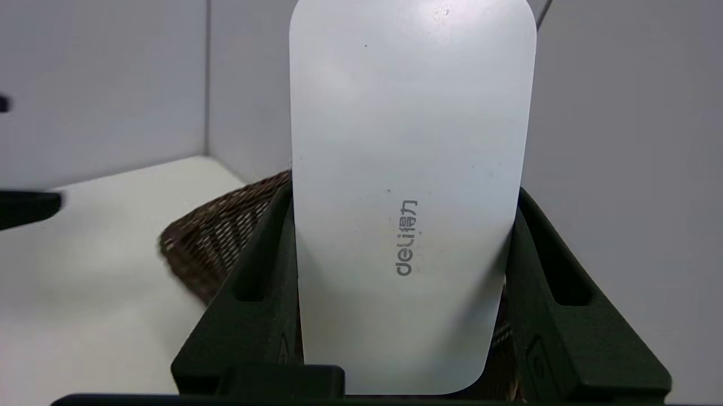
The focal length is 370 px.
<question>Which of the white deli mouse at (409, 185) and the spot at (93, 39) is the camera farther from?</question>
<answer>spot at (93, 39)</answer>
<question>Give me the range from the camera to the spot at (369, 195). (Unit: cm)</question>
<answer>10.9</answer>
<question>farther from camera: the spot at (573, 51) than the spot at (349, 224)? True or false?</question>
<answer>true</answer>
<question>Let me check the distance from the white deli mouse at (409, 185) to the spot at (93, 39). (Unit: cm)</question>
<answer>49.1</answer>
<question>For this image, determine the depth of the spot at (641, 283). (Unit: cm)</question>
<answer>27.3</answer>
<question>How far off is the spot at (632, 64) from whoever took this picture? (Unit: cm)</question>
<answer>23.6</answer>
